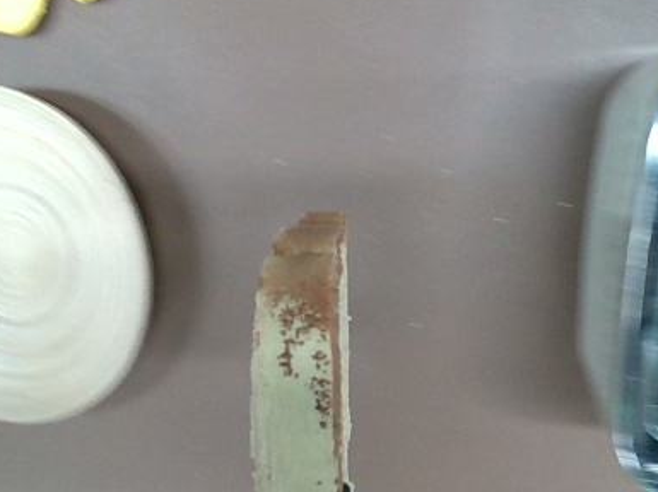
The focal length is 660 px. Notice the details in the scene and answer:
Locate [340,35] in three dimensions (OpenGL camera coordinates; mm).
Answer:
(9, 161, -514)

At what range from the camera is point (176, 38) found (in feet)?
1.790

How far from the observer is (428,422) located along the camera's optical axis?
55.4 centimetres

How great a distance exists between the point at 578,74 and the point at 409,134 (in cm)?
12.9

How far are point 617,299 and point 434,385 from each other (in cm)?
22.6

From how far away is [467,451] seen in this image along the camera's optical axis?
0.550 meters

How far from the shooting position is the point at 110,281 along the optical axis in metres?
0.572

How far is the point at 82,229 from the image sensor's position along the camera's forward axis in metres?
0.576

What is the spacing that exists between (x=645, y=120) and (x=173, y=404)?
18.31 inches

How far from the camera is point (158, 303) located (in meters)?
0.596

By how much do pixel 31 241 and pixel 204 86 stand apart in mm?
213

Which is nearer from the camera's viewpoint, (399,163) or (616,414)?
(616,414)

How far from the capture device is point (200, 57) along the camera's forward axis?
54.3 centimetres

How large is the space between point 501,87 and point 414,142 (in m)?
0.076

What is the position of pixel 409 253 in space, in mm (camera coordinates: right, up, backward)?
(65, -7, -531)

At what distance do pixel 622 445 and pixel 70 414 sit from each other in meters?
0.466

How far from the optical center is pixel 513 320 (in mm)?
520

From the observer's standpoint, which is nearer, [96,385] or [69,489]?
[96,385]

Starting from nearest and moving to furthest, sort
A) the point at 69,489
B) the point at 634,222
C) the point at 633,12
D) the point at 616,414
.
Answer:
1. the point at 634,222
2. the point at 616,414
3. the point at 633,12
4. the point at 69,489

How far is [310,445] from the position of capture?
5.34 inches

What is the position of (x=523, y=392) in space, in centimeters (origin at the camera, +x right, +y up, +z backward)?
(15.9, -11.9, -52.8)

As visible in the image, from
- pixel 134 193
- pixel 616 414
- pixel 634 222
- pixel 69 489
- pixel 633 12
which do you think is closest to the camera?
pixel 634 222

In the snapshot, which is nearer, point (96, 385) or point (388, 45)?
point (388, 45)
